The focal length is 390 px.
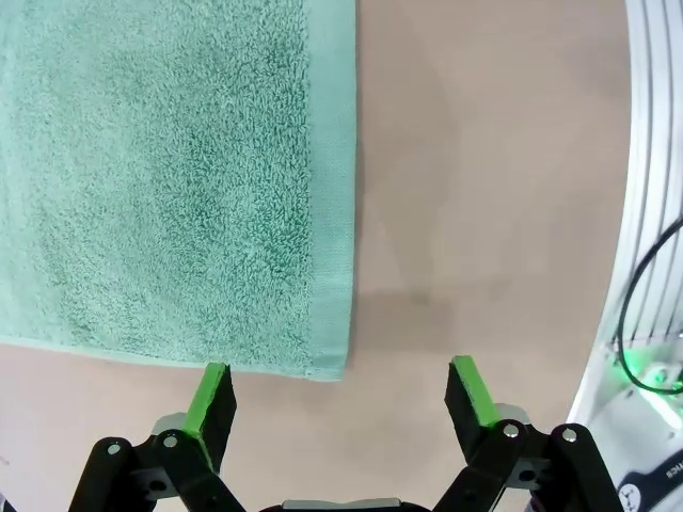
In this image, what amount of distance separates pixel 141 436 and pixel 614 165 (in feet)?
0.96

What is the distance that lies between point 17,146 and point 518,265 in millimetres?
242

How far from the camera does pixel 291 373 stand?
177mm

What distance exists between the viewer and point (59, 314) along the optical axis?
0.17 metres

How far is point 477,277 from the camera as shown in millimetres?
155

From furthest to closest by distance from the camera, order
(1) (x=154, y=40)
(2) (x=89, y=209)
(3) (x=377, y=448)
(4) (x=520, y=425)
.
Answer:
(3) (x=377, y=448) > (2) (x=89, y=209) > (1) (x=154, y=40) > (4) (x=520, y=425)

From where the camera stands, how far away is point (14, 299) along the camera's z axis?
0.558ft

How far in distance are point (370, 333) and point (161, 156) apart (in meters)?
0.12

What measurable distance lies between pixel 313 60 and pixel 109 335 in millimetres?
163

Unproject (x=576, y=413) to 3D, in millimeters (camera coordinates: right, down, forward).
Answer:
(270, 171, 360)

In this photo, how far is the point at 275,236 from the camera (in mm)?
151

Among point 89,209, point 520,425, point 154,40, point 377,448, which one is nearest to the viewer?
point 520,425

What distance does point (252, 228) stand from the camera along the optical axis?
15.0 cm

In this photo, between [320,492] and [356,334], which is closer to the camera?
[356,334]

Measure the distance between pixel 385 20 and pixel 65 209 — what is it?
16.1 centimetres

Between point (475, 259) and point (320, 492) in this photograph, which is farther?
point (320, 492)

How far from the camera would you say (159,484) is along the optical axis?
8.9 cm

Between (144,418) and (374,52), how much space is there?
0.22 metres

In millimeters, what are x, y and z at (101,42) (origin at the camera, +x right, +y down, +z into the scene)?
(-99, -92, 121)

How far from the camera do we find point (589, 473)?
7.3cm

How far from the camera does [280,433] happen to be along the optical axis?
0.19 meters

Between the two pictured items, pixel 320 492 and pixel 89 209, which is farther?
pixel 320 492

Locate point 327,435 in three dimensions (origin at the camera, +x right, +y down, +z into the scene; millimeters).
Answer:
(-7, 91, 192)
